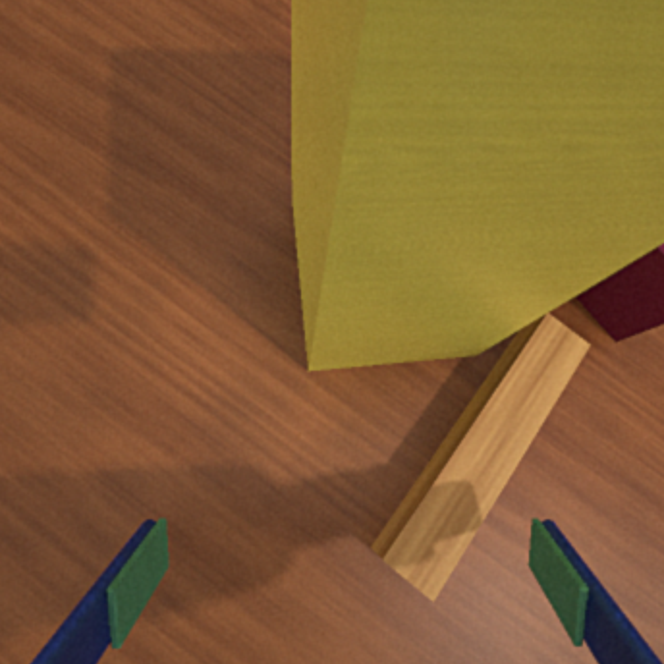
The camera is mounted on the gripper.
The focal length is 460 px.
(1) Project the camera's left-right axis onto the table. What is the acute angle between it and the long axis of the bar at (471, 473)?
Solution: ~51 degrees
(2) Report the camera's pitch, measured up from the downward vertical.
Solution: ~17 degrees
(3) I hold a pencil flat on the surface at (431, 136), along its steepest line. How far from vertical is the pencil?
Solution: ~0 degrees
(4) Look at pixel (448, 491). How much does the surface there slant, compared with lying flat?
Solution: ~0 degrees
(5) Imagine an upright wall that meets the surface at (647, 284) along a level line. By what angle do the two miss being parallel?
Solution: ~0 degrees
